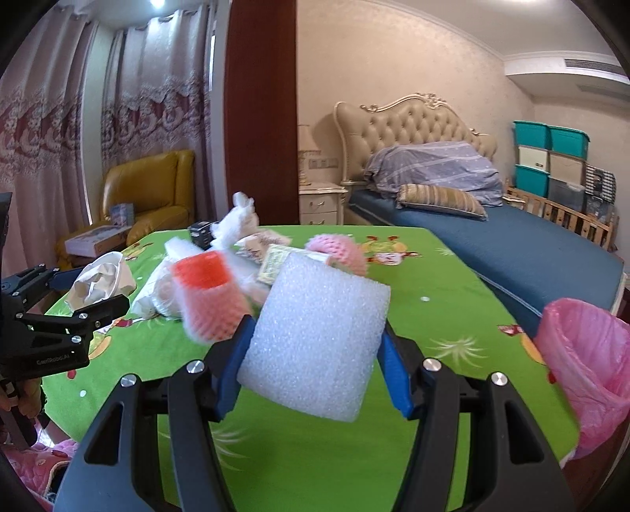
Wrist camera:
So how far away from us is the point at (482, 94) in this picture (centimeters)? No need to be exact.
Around 195 cm.
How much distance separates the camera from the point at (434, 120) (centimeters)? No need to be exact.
Around 190 cm.
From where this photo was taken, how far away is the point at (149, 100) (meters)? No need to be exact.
Around 1.35 m.
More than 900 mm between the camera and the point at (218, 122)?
Yes.
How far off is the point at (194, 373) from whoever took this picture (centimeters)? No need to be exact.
Around 7 cm.
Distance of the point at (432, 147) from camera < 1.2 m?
No.
